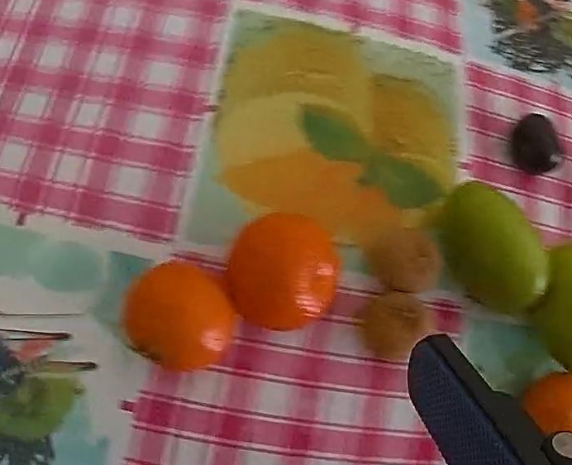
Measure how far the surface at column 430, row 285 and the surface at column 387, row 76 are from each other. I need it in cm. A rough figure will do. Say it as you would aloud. Ten centimetres
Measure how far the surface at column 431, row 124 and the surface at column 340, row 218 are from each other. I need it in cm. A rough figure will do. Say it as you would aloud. Seven centimetres
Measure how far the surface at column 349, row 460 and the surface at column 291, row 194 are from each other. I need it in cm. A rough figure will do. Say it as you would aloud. Eleven centimetres
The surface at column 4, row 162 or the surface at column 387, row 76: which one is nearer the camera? The surface at column 4, row 162
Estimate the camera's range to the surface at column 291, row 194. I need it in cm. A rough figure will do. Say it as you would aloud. Twenty centimetres
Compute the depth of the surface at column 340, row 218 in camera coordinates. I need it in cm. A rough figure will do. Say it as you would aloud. Twenty centimetres
